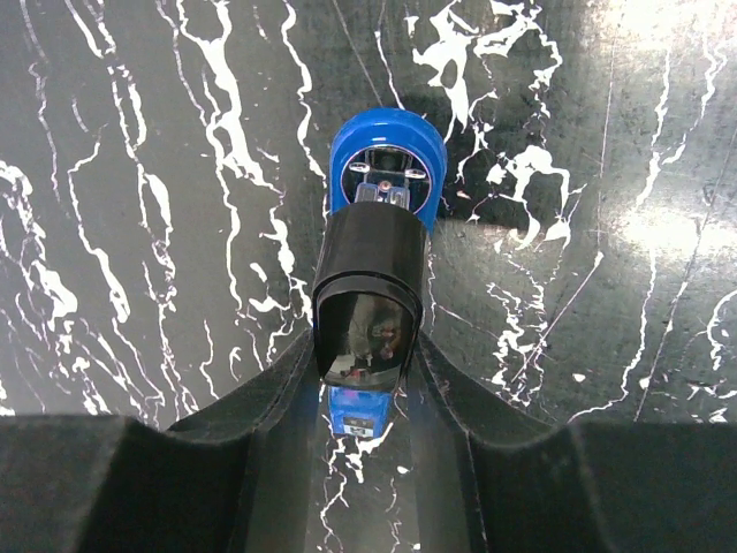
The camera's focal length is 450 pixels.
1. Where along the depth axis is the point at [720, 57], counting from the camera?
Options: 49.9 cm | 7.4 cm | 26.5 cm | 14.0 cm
14.0 cm
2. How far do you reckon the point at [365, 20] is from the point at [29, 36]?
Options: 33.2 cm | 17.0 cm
17.0 cm
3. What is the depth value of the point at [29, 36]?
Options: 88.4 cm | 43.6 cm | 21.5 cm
21.5 cm
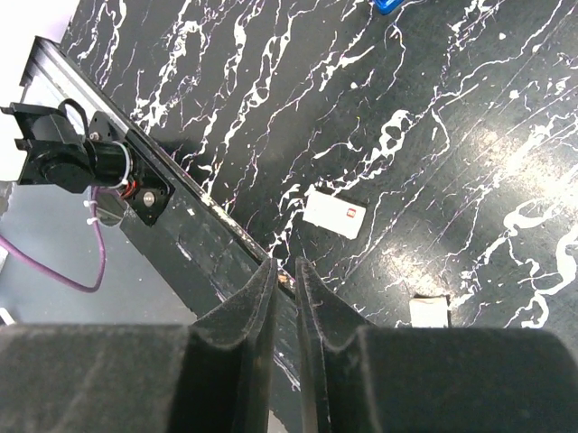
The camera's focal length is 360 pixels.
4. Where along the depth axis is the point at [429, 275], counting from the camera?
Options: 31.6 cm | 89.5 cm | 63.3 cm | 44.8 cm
31.6 cm
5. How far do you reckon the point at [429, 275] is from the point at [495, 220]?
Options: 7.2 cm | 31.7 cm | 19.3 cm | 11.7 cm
7.2 cm
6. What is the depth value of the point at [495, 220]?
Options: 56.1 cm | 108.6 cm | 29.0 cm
29.0 cm
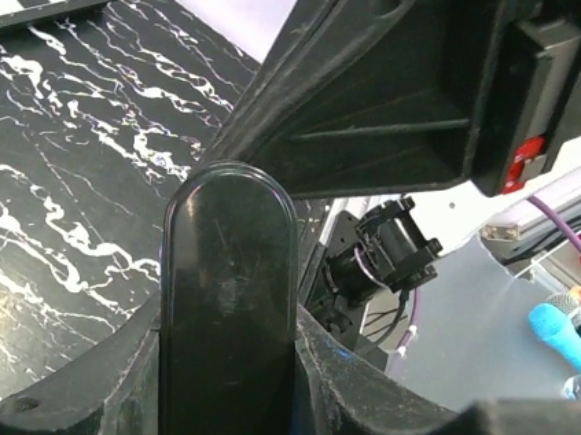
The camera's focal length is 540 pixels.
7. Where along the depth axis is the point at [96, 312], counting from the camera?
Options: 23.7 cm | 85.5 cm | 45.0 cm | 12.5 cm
45.0 cm
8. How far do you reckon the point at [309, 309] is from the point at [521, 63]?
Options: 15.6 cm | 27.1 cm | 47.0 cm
47.0 cm
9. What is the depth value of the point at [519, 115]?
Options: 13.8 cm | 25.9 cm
13.8 cm
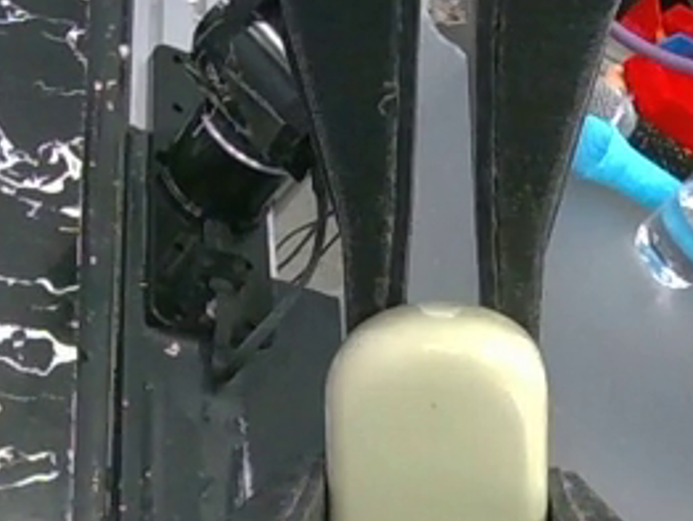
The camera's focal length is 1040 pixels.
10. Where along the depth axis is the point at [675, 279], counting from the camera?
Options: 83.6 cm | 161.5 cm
83.6 cm
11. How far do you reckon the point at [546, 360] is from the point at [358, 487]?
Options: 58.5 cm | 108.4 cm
58.5 cm
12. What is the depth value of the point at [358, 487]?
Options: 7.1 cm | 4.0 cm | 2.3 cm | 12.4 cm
12.4 cm
